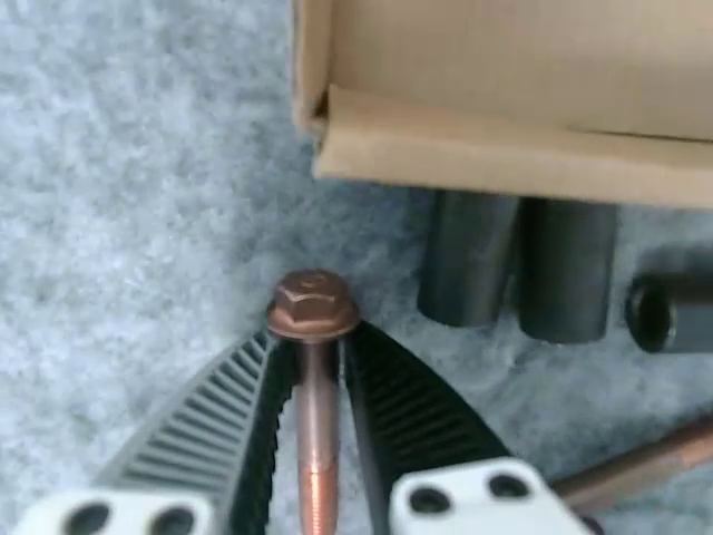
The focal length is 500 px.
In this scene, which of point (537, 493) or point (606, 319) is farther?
point (606, 319)

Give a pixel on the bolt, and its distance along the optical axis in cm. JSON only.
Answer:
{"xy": [313, 307], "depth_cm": 11.1}

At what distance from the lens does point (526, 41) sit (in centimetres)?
10.0

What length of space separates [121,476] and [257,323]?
4.8 cm

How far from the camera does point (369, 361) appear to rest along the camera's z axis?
10.9cm

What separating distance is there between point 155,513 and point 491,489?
1.92 inches

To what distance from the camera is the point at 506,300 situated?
0.12 metres

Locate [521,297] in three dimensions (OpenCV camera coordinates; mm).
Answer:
(39, 6, 118)

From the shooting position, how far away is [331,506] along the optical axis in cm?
13.1

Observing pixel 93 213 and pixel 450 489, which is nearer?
pixel 450 489

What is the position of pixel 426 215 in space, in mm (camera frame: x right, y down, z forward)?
(16, -12, 113)

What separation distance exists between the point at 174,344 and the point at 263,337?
2.4 cm

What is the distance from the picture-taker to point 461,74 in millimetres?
102

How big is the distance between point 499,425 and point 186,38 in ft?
0.38

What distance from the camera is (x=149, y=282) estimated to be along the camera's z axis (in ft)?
0.39

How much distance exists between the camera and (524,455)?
0.438ft

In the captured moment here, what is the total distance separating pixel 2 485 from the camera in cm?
13.8
